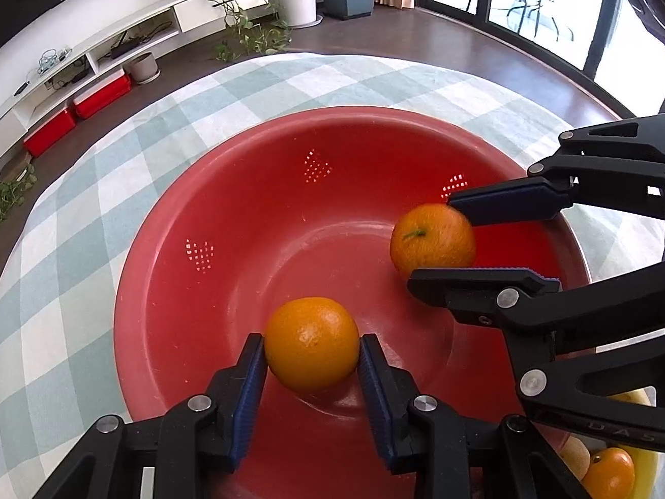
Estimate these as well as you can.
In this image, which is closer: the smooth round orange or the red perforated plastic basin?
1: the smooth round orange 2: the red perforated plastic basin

1

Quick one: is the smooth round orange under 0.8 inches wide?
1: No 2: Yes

1

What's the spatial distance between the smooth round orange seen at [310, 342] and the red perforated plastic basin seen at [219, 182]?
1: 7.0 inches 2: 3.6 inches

2

